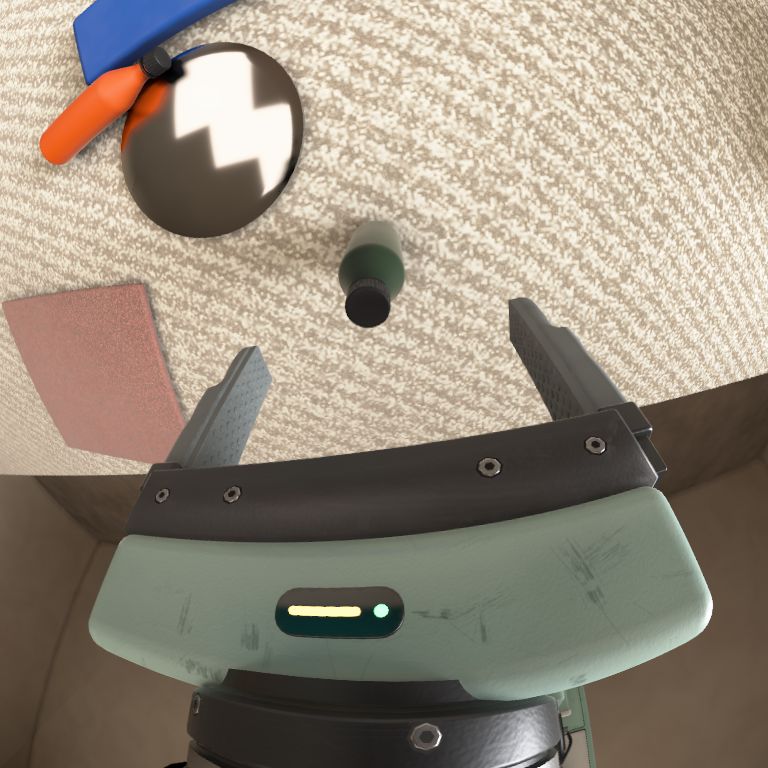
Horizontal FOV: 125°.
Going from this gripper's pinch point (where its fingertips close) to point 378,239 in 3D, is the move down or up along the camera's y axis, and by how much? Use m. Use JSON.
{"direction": "up", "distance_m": 0.068}

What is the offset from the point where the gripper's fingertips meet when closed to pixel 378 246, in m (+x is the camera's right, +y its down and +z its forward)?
(-0.002, -0.058, 0.037)

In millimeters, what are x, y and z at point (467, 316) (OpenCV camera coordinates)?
(74, -60, 305)

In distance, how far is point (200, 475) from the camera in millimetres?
71

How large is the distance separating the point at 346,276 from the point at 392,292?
0.027 meters

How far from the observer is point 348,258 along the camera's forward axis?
189 millimetres

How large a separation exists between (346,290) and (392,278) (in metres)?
0.027

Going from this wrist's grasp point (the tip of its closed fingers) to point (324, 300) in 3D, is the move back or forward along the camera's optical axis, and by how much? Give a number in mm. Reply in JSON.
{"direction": "forward", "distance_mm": 146}

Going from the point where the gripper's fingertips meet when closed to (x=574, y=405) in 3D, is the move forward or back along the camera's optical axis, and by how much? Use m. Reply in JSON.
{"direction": "back", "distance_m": 0.067}

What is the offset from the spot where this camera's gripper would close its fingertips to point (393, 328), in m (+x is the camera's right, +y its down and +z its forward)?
(0.009, -0.031, 0.162)

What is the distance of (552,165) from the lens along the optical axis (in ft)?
0.726

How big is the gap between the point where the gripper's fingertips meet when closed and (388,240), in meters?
0.090

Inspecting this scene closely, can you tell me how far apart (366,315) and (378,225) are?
109 mm

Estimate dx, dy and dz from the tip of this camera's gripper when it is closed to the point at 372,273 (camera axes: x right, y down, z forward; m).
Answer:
(-0.005, -0.038, 0.026)

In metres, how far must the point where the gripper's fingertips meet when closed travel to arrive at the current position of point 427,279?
0.155

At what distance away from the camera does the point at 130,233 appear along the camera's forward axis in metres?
0.250

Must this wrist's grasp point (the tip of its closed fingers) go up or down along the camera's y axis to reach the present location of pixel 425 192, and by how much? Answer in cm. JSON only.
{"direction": "up", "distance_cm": 12.8}

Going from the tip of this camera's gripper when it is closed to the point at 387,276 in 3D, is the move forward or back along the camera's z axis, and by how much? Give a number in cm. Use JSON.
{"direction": "forward", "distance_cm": 3.1}

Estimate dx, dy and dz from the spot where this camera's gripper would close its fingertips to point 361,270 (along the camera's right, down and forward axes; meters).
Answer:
(-0.011, -0.041, 0.028)

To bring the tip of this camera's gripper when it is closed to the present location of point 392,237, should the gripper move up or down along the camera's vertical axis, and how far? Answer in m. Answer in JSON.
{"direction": "up", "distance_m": 0.079}
